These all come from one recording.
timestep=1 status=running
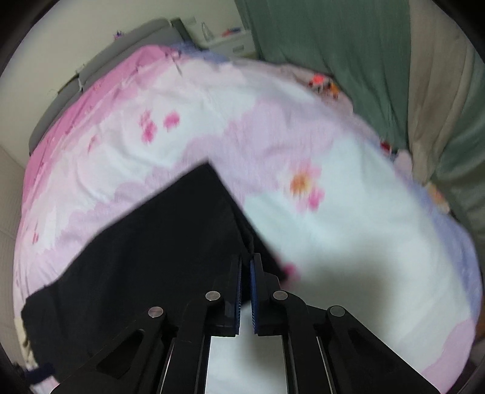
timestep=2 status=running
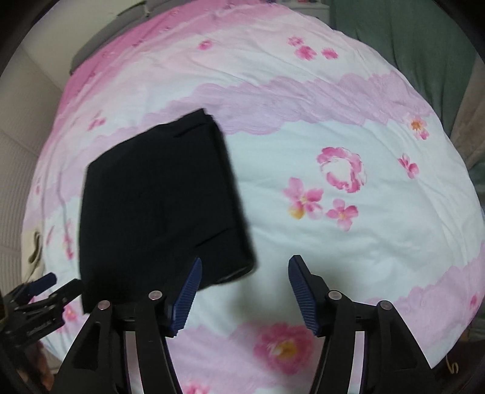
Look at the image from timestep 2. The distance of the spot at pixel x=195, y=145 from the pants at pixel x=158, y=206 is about 102 millimeters.
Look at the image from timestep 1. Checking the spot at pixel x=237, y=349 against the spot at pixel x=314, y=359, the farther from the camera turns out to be the spot at pixel x=237, y=349.
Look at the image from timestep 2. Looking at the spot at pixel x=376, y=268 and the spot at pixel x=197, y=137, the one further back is the spot at pixel x=197, y=137.
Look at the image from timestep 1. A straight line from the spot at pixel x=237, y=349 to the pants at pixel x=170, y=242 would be 129 millimeters long.
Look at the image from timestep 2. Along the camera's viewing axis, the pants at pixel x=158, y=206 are 247 millimeters out.
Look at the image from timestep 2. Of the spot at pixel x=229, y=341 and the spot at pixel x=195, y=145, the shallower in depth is the spot at pixel x=229, y=341.
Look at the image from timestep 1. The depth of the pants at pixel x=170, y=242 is 191 millimeters.
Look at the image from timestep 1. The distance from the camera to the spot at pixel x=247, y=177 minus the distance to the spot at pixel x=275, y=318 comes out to 142 millimeters.
